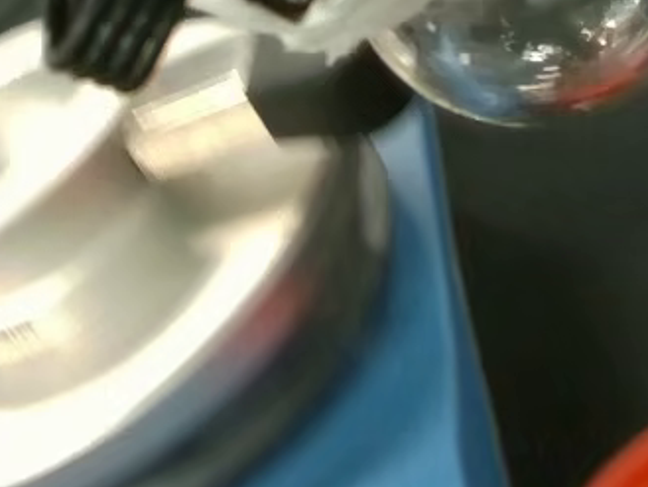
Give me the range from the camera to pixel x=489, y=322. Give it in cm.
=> 32.1 cm
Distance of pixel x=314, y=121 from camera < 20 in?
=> yes
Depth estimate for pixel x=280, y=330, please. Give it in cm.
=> 23.1 cm
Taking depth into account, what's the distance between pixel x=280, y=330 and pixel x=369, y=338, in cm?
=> 2.6 cm
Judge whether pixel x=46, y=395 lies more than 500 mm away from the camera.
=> no
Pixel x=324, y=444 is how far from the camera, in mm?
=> 236 mm
